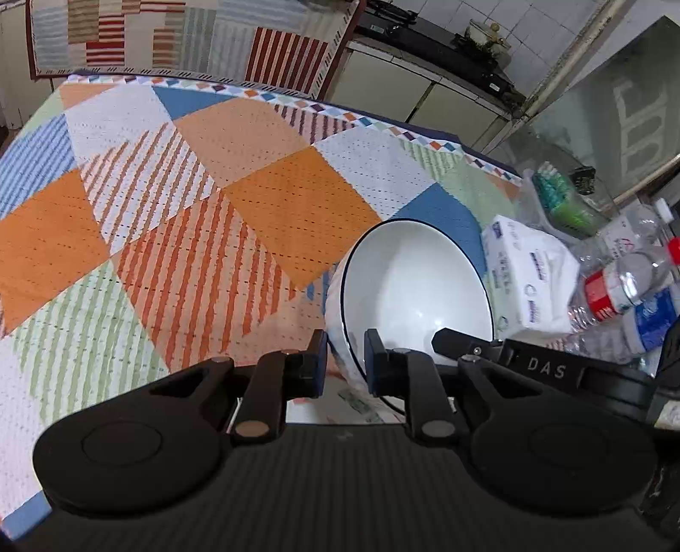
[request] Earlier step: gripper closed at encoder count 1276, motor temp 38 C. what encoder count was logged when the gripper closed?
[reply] The gripper closed at encoder count 1276.
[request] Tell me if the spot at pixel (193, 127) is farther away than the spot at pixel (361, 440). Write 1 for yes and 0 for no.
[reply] 1
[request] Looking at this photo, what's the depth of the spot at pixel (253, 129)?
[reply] 32.6 cm
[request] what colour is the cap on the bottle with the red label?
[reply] Red.
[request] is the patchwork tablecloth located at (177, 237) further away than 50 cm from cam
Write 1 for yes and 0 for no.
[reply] 0
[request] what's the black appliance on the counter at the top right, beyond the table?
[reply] It looks like a gas stove.
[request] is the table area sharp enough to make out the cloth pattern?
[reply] Yes, the pattern on the cloth is clear and easy to make out.
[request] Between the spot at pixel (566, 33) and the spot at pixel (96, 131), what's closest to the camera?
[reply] the spot at pixel (96, 131)
